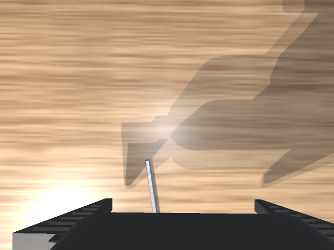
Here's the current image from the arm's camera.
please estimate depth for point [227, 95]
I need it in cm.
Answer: ~15.8 centimetres.
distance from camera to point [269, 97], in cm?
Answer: ~15.8 centimetres.
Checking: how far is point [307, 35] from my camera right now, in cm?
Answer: ~15.6 centimetres.
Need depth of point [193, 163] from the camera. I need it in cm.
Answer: ~16.0 centimetres.
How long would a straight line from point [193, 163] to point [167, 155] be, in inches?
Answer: ~0.9 inches.
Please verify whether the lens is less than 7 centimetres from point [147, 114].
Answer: No.
